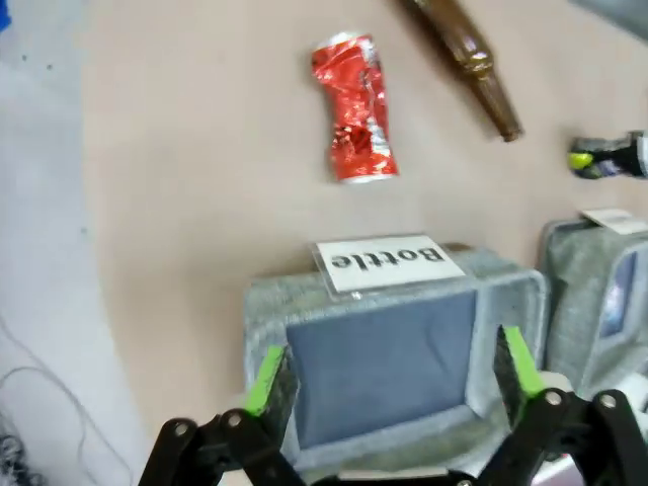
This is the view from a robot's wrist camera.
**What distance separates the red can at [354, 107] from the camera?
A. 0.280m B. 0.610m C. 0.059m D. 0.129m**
A

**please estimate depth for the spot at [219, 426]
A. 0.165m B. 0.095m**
B

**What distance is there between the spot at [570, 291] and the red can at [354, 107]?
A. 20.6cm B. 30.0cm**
B

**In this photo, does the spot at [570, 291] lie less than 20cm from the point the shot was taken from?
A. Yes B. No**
B

